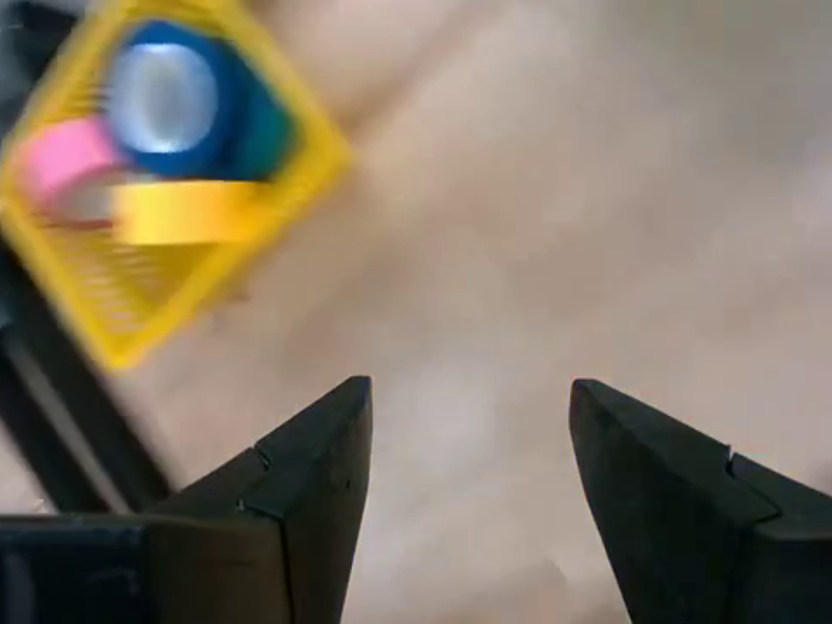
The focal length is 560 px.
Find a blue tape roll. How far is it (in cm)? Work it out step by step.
Pixel: (177, 84)
Endpoints: (144, 169), (202, 35)
Size in the image = √((202 − 144)² + (169 − 35)²) = 146 px
True size ≈ 5.0 cm
Depth = focal length × true size ÷ size in the image = 560 × 5.0 ÷ 146 = 19.2 cm
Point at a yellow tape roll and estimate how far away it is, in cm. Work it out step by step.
Pixel: (172, 214)
Endpoints: (188, 181), (188, 243)
Size in the image = 243 − 181 = 62 px
True size ≈ 2.1 cm
Depth = focal length × true size ÷ size in the image = 560 × 2.1 ÷ 62 = 19.0 cm
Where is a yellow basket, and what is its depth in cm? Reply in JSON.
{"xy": [127, 292], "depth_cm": 28.0}
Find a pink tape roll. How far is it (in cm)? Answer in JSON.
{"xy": [68, 156], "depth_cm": 24.2}
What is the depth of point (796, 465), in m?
0.22
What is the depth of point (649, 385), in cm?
23.0
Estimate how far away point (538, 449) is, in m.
0.25
